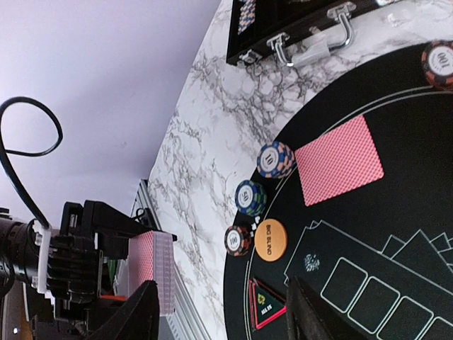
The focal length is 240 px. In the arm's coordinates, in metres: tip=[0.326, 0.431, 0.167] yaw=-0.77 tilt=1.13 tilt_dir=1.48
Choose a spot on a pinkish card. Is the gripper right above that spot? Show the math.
Pinkish card: pixel (340, 162)
Going straight down, the gripper lands at: (361, 259)
Offset right in the picture ≈ -0.010 m
Offset up in the picture ≈ 0.092 m
Picture right, in the arm's axes = (cos(yaw), sin(yaw)) = (cos(-0.77), sin(-0.77)) = (0.718, -0.696)
Picture up, in the arm's axes = (-sin(yaw), cos(yaw)) = (0.696, 0.718)
Move = offset right × picture right + offset up × picture up = -0.010 × (0.718, -0.696) + 0.092 × (0.696, 0.718) = (0.057, 0.073) m
Target = tip + move = (0.326, 0.431) + (0.057, 0.073) = (0.383, 0.504) m
Length of the move = √(0.057² + 0.073²) = 0.093 m
Lined up (within 0.02 m)? 0.093 ≥ 0.02, so no
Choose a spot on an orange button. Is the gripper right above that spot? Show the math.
Orange button: pixel (271, 236)
Going straight down, the gripper lands at: (361, 259)
Offset right in the picture ≈ -0.105 m
Offset up in the picture ≈ 0.031 m
Picture right, in the arm's axes = (cos(yaw), sin(yaw)) = (cos(-0.77), sin(-0.77)) = (0.718, -0.696)
Picture up, in the arm's axes = (-sin(yaw), cos(yaw)) = (0.696, 0.718)
Move = offset right × picture right + offset up × picture up = -0.105 × (0.718, -0.696) + 0.031 × (0.696, 0.718) = (-0.054, 0.095) m
Target = tip + move = (0.326, 0.431) + (-0.054, 0.095) = (0.272, 0.526) m
Length of the move = √((-0.054)² + 0.095²) = 0.109 m
Lined up (within 0.02 m)? 0.109 ≥ 0.02, so no
